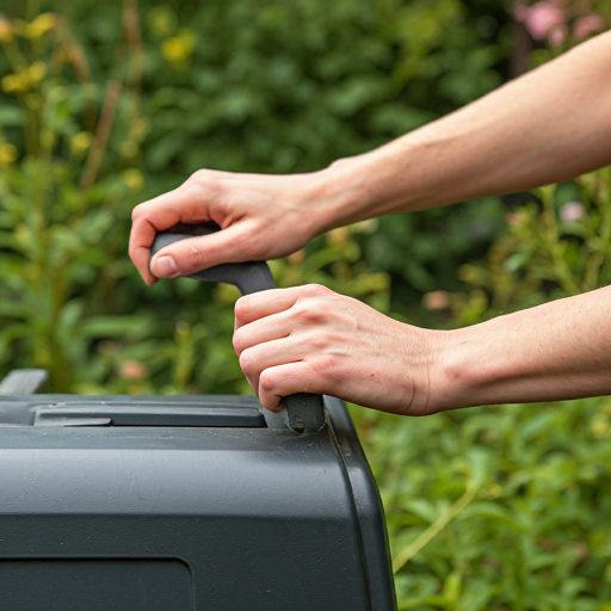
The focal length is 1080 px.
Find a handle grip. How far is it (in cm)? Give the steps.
Location: (248, 283)
Edge pixels: (181, 223), (320, 429)
Size in the image = √((320 - 181)² + (429 - 223)²) = 249 px
Physical size ≈ 12.5 cm
Distance from the camera = focal length × physical size / size in the image = 1080 × 12.5 / 249 = 54.2 cm
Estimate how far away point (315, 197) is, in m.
0.623
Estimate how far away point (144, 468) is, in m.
0.464
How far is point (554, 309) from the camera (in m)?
0.494
